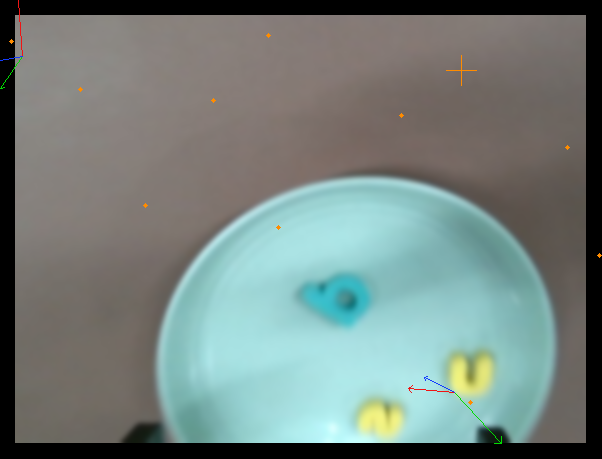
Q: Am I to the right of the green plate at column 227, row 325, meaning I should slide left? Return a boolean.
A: true
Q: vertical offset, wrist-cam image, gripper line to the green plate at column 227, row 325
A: 0.2 in up
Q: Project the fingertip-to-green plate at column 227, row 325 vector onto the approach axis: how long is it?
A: 4.3 in
